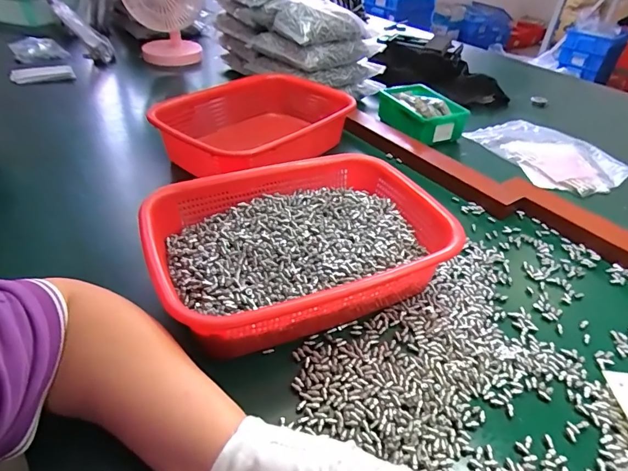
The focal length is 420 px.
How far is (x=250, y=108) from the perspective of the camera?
72.3 centimetres

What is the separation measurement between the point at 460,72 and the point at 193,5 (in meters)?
0.67

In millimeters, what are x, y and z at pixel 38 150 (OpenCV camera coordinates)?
(-663, -204, 1003)

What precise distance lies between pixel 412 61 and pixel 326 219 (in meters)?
0.68

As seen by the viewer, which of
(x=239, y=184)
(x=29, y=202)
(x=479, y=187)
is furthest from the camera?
(x=29, y=202)

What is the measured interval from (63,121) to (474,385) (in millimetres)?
980

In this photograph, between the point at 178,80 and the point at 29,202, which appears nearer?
the point at 178,80

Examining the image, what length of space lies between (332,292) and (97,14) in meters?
1.10

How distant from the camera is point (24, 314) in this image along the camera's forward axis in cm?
26.5

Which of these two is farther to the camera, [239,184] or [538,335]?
[239,184]

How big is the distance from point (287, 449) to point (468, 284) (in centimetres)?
29.9

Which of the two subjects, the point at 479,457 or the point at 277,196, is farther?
the point at 277,196

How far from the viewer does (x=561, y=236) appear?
51.9 centimetres

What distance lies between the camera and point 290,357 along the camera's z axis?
0.36 meters

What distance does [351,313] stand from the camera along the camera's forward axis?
384mm

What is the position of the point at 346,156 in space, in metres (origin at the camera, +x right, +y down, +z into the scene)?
(0.040, -0.097, 0.509)

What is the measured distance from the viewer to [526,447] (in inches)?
12.21

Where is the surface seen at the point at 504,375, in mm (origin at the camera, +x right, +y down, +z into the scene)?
(164, 120, 357)

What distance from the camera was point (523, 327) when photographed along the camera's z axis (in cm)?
40.2

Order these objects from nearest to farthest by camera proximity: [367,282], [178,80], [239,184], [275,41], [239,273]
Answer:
[367,282] → [239,273] → [239,184] → [275,41] → [178,80]

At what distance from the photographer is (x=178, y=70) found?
0.93 meters

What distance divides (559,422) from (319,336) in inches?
8.00

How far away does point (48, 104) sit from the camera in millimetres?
897
